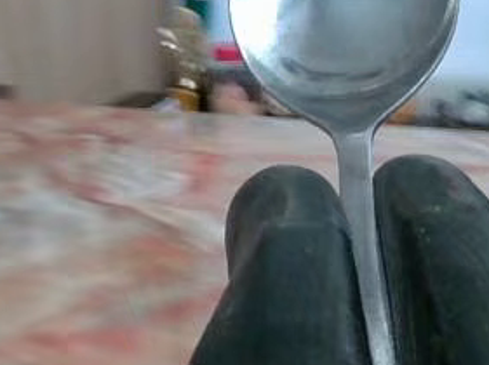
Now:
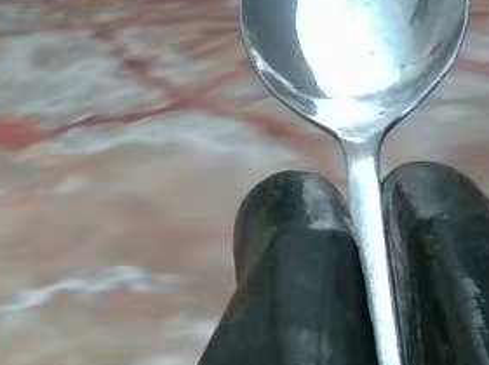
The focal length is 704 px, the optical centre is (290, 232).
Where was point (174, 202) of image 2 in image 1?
out of view
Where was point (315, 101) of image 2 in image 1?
moved
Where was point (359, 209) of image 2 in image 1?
moved
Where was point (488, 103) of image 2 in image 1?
out of view
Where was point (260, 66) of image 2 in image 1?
moved
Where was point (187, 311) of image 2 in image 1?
out of view
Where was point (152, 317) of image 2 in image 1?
out of view
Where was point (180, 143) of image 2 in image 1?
out of view
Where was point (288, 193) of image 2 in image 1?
on the gripper
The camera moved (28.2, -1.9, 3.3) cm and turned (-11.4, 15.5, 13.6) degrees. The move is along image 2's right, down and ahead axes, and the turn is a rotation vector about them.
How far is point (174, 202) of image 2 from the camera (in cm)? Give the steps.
Match in image 1: out of view, so can't triangulate
Depth by eye ~ 36.8 cm
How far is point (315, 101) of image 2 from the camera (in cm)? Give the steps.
Match in image 1: it moved, so can't triangulate
Depth by eye ~ 12.0 cm
